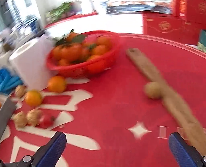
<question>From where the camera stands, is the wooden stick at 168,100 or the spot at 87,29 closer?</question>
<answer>the wooden stick at 168,100</answer>
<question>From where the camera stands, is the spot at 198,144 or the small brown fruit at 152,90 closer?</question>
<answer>the spot at 198,144</answer>
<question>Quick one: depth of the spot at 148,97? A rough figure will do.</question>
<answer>18 cm</answer>
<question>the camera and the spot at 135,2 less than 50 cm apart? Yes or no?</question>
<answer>no</answer>
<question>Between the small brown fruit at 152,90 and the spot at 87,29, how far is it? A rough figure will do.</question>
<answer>158 cm</answer>
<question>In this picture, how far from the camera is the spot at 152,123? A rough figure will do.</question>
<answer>15 cm</answer>
